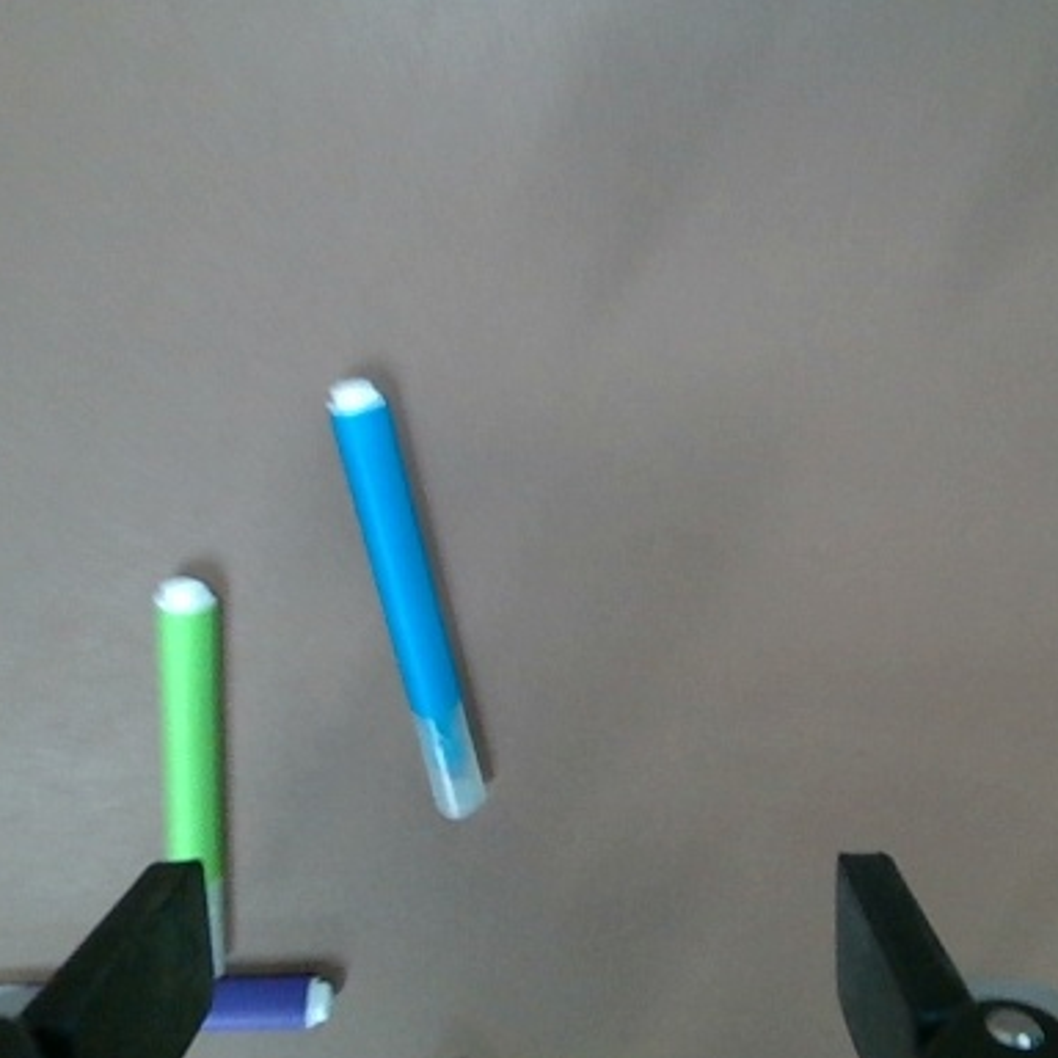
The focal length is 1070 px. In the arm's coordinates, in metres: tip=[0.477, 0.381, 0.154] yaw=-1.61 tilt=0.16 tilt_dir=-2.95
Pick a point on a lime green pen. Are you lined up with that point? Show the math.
Lime green pen: pixel (185, 599)
Going straight down, the gripper lands at: (530, 550)
Error right in the image ≈ -0.096 m
Error up in the image ≈ -0.007 m
Image right, in the arm's axes = (cos(yaw), sin(yaw)) = (cos(-1.61), sin(-1.61)) = (-0.039, -0.999)
Image up, in the arm's axes = (-sin(yaw), cos(yaw)) = (0.999, -0.039)
Move = error right · image right + error up · image up = -0.096 · (-0.039, -0.999) + (-0.007) · (0.999, -0.039) = (-0.003, 0.096) m
New position = tip + move = (0.477, 0.381) + (-0.003, 0.096) = (0.474, 0.477) m
Distance to move = √((-0.003)² + 0.096²) = 0.096 m
Lined up (within 0.02 m)? 0.096 ≥ 0.02, so no
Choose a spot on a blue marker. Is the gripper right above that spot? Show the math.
Blue marker: pixel (362, 425)
Going straight down, the gripper lands at: (530, 550)
Error right in the image ≈ -0.044 m
Error up in the image ≈ 0.042 m
Image right, in the arm's axes = (cos(yaw), sin(yaw)) = (cos(-1.61), sin(-1.61)) = (-0.039, -0.999)
Image up, in the arm's axes = (-sin(yaw), cos(yaw)) = (0.999, -0.039)
Move = error right · image right + error up · image up = -0.044 · (-0.039, -0.999) + 0.042 · (0.999, -0.039) = (0.044, 0.042) m
New position = tip + move = (0.477, 0.381) + (0.044, 0.042) = (0.521, 0.423) m
Distance to move = √(0.044² + 0.042²) = 0.061 m
Lined up (within 0.02 m)? 0.061 ≥ 0.02, so no
